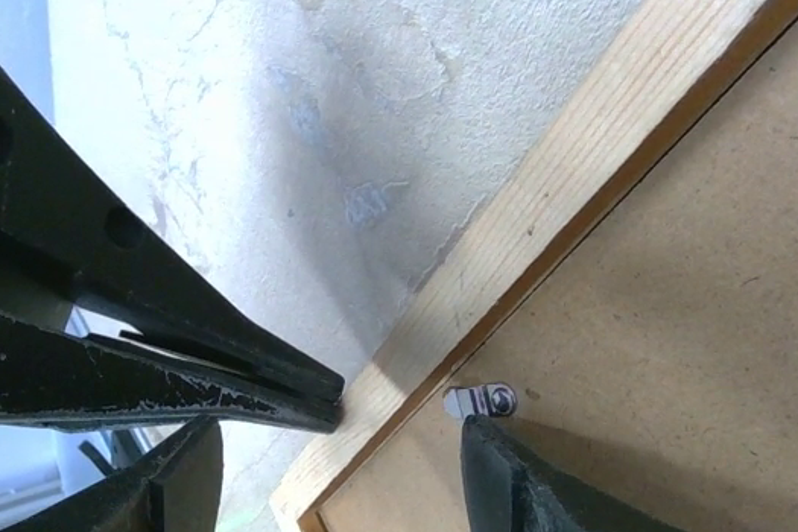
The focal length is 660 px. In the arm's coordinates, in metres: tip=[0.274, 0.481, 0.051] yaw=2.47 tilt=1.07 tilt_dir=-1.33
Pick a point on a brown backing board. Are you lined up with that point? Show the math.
Brown backing board: at (737, 356)
Spot straight below the gripper: (407, 409)
Error right in the image ≈ 0.068 m
Error up in the image ≈ 0.030 m
Image right, in the arm's axes = (cos(yaw), sin(yaw)) = (cos(2.47), sin(2.47)) = (-0.783, 0.622)
Image up, in the arm's axes = (-sin(yaw), cos(yaw)) = (-0.622, -0.783)
Move = error right × image right + error up × image up = 0.068 × (-0.783, 0.622) + 0.030 × (-0.622, -0.783) = (-0.072, 0.019) m
Target = tip + move = (0.274, 0.481) + (-0.072, 0.019) = (0.202, 0.500) m
Length of the move = √((-0.072)² + 0.019²) = 0.074 m
Lined up (within 0.02 m)? 0.074 ≥ 0.02, so no
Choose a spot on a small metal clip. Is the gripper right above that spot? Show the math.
Small metal clip: at (487, 399)
Spot straight below the gripper: (407, 409)
Error right in the image ≈ 0.019 m
Error up in the image ≈ 0.007 m
Image right, in the arm's axes = (cos(yaw), sin(yaw)) = (cos(2.47), sin(2.47)) = (-0.783, 0.622)
Image up, in the arm's axes = (-sin(yaw), cos(yaw)) = (-0.622, -0.783)
Move = error right × image right + error up × image up = 0.019 × (-0.783, 0.622) + 0.007 × (-0.622, -0.783) = (-0.019, 0.006) m
Target = tip + move = (0.274, 0.481) + (-0.019, 0.006) = (0.255, 0.487) m
Length of the move = √((-0.019)² + 0.006²) = 0.01992 m
Lined up (within 0.02 m)? 0.01992 < 0.02, so yes
